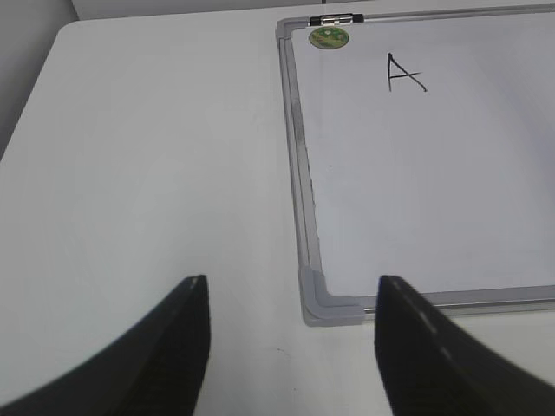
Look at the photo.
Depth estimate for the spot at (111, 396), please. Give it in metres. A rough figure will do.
Maybe 0.07 m.
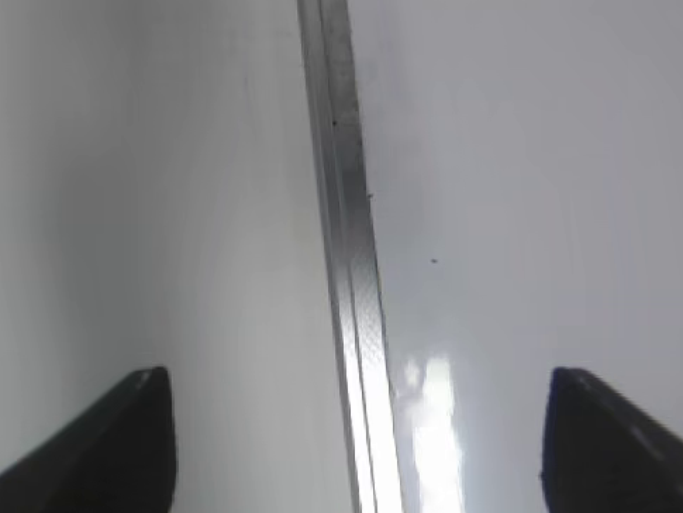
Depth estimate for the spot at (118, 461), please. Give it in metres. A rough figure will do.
Maybe 0.10 m.
